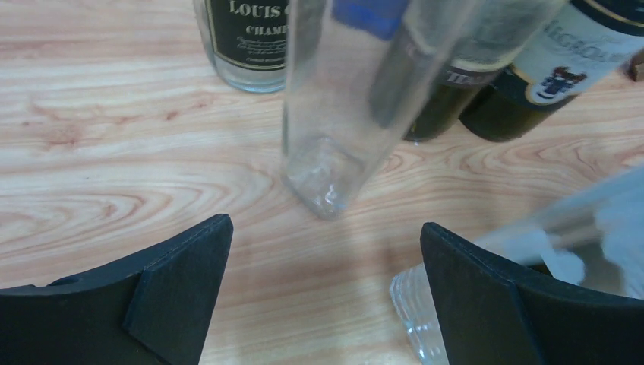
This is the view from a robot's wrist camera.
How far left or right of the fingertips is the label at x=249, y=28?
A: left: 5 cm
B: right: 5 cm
A
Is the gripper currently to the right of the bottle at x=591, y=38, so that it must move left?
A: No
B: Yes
A
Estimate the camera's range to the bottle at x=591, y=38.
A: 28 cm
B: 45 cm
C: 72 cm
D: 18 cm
D
